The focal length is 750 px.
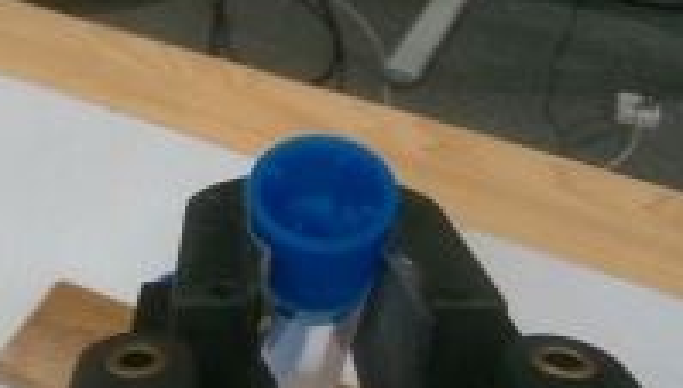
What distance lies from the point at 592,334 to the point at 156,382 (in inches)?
11.77

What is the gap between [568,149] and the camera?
1411 millimetres

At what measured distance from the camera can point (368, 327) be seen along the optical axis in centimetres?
9.3

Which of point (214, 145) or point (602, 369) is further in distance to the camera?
point (214, 145)

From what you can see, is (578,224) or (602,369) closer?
(602,369)

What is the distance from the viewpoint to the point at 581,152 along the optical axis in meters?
1.409

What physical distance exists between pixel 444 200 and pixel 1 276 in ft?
0.753

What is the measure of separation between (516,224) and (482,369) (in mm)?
337

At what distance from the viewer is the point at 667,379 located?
1.059ft

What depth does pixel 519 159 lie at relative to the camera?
1.451ft

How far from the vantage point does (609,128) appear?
1.463 metres

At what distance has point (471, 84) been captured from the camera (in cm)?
152.7

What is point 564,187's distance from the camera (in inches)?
16.86

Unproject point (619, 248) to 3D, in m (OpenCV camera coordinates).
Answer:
(0.138, 0.028, 0.400)

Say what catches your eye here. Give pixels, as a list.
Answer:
- tubes [324,207]

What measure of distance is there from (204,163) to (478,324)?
1.062ft

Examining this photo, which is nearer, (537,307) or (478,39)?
(537,307)

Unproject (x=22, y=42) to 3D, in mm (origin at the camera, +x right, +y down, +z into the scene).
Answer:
(-217, -103, 484)
